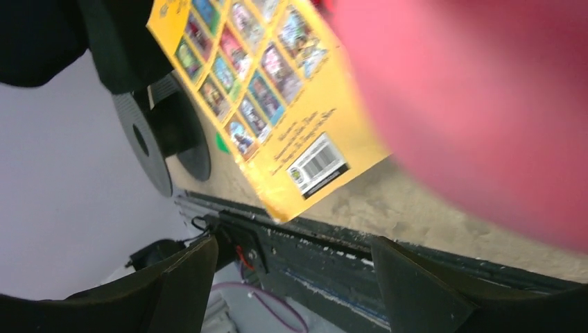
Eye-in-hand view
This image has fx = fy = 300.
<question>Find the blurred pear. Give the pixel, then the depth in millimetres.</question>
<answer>I don't see a blurred pear.</answer>
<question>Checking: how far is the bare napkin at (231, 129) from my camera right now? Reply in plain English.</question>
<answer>I can't spot any bare napkin.</answer>
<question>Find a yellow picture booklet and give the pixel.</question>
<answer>(277, 104)</answer>
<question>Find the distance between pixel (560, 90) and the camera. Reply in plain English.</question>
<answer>About 116mm from the camera.</answer>
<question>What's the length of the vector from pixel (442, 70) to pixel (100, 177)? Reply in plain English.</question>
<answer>They're about 710mm apart.</answer>
